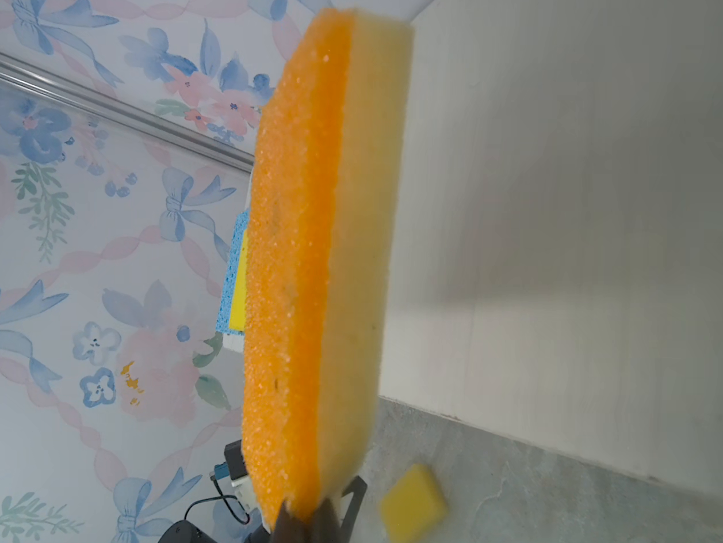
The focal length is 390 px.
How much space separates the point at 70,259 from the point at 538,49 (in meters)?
0.73

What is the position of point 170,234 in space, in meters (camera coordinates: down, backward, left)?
(-0.069, -0.728, 0.383)

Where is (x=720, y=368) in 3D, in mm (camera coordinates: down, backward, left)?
(21, -100, -80)

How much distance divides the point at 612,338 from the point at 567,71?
0.287 feet

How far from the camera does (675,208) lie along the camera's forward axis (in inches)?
4.51

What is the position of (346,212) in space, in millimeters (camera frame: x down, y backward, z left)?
(-11, -80, 4)

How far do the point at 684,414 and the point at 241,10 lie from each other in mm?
598

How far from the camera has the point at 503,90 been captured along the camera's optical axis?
170mm

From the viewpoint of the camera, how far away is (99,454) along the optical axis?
0.58m

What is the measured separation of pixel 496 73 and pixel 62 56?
0.73 metres

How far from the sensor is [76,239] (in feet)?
2.04

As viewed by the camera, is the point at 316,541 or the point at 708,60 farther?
the point at 708,60

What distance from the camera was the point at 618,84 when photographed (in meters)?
0.14

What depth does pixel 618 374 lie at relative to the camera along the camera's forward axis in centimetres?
11.5

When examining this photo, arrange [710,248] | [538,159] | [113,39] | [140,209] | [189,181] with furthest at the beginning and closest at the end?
[189,181], [140,209], [113,39], [538,159], [710,248]

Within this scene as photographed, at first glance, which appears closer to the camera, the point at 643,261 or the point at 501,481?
the point at 643,261

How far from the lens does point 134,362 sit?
0.64 m

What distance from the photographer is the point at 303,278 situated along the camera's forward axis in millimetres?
79

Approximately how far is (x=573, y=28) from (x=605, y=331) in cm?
9.9

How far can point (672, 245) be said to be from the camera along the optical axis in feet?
0.37

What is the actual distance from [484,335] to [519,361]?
0.02 meters

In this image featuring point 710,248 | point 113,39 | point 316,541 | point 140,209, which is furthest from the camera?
point 140,209

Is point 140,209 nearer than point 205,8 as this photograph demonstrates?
No
